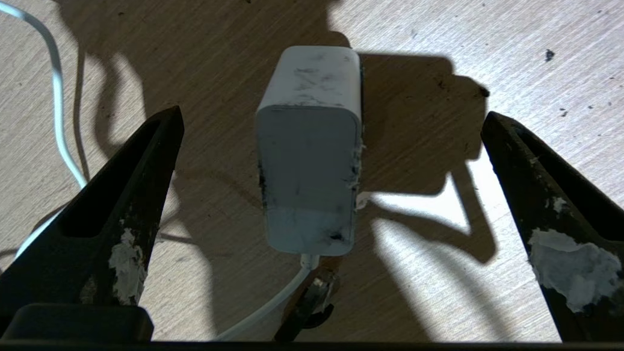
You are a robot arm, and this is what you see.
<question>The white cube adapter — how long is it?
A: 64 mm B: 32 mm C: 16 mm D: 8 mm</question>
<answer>A</answer>
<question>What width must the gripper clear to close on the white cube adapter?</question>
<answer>27 mm</answer>
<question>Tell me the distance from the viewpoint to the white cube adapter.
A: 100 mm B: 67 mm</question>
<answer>A</answer>
